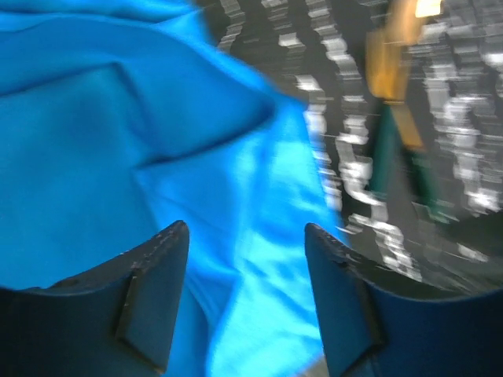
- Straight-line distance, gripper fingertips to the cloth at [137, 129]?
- 3.8 in
